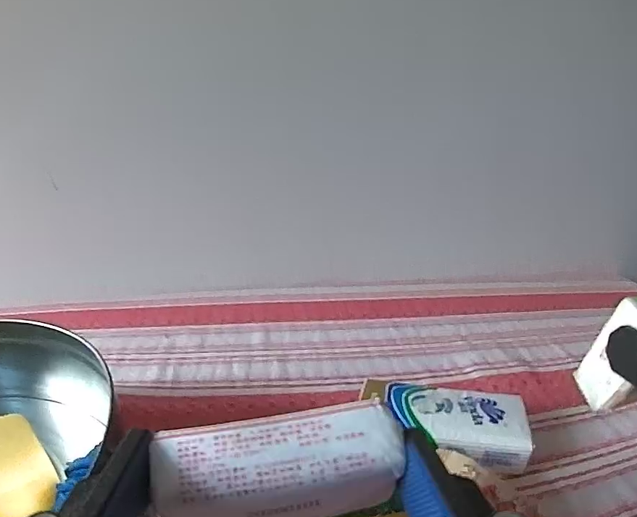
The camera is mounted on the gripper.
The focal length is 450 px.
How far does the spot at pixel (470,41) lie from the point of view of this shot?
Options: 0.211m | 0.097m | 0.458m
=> 0.458m
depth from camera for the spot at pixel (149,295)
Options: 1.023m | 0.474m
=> 0.474m
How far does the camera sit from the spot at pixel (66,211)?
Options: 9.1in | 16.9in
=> 16.9in
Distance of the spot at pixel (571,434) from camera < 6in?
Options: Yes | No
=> No
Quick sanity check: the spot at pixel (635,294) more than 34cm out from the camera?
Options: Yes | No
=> Yes
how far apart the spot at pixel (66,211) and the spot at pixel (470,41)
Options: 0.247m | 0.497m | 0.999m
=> 0.497m
